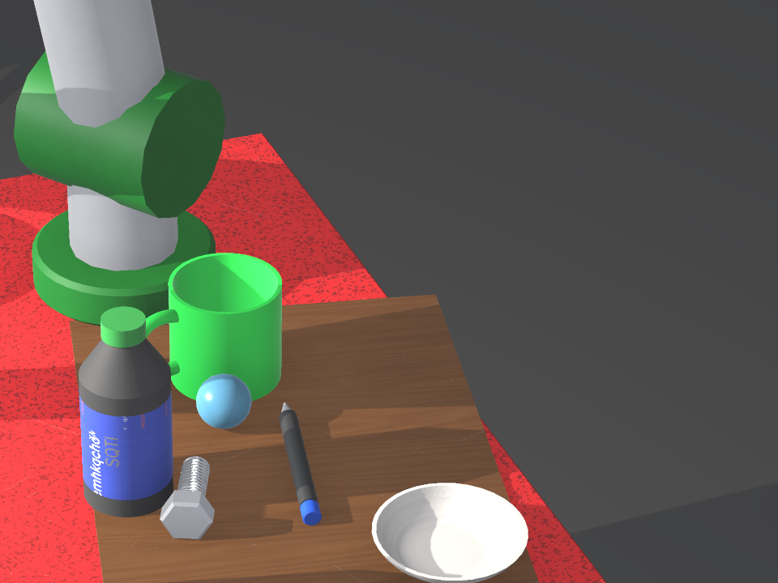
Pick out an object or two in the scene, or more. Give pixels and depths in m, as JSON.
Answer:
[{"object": "mug", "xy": [224, 334], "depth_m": 1.767}, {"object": "bolt", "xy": [189, 502], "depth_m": 1.653}]

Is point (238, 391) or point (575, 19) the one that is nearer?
point (238, 391)

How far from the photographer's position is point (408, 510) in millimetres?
1683

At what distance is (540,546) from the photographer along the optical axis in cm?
168.0

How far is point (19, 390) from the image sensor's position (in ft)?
5.950

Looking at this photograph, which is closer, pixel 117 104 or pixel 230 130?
pixel 117 104

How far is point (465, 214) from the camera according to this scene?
3.495 metres

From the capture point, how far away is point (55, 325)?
74.29 inches

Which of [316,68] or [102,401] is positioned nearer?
[102,401]

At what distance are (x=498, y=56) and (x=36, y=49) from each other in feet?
2.396

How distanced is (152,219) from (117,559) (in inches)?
12.71

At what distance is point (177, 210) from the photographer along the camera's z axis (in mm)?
1859

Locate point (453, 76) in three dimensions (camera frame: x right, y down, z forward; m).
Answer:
(0.101, -0.336, 3.844)

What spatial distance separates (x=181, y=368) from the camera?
1.800 m

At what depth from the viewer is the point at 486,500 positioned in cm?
168.7

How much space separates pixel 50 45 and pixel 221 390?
0.914 feet

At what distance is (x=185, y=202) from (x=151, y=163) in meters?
0.068

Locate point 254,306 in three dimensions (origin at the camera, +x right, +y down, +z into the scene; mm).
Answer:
(-101, 11, 1843)
